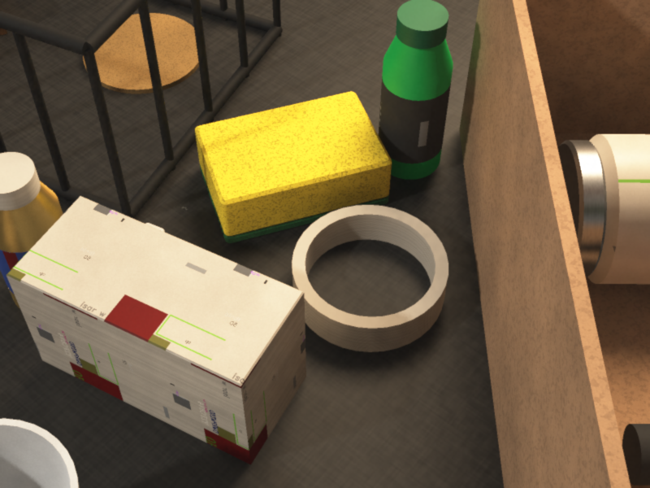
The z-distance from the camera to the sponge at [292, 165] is 23 inches.
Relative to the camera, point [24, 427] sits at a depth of 16 inches.
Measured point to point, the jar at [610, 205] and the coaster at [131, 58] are 15 inches apart.
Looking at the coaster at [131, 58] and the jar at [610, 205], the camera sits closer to the jar.
